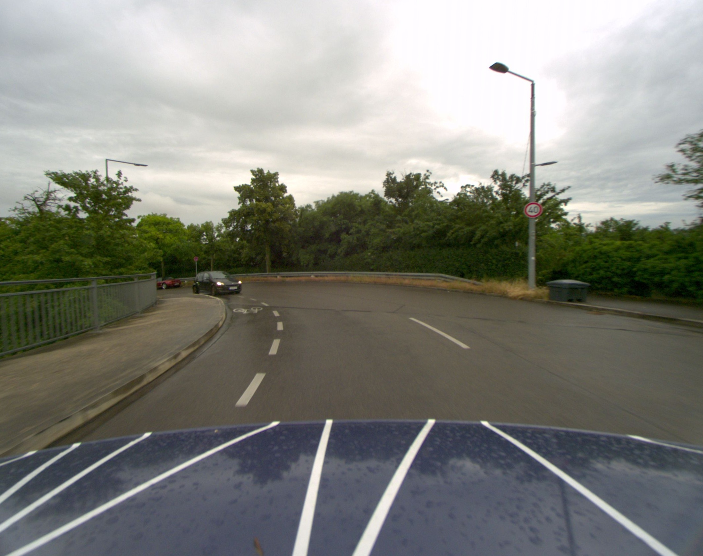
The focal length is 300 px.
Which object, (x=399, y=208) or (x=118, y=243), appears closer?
(x=118, y=243)

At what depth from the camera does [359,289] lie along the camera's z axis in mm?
18082

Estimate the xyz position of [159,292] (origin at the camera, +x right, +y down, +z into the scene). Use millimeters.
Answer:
(-7074, 545, 10640)

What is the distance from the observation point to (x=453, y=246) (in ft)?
64.5

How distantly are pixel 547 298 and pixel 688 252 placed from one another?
4647mm

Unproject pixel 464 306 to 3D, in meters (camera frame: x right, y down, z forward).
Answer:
(4.00, 1.01, 11.20)

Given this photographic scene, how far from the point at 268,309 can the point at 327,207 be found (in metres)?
17.6

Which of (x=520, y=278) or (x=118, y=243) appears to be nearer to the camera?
(x=118, y=243)

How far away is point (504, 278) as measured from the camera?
15515 millimetres

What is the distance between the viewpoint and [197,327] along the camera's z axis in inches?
297

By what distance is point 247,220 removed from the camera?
2703 centimetres

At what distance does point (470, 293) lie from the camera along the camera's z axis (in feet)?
46.6

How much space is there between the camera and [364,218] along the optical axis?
90.8 ft

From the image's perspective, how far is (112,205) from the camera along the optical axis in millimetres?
11485

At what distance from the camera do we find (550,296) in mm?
11238

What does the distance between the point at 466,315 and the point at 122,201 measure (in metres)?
14.9

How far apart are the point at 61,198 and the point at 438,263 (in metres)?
20.3

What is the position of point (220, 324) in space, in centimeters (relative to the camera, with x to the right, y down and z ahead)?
(-360, 125, 807)

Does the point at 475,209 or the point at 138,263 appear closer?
the point at 138,263

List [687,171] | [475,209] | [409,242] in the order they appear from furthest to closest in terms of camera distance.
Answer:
[409,242] → [475,209] → [687,171]

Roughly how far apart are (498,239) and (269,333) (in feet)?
44.8

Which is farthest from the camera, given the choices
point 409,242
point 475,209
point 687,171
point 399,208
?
point 399,208

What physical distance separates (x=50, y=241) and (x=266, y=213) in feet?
53.1
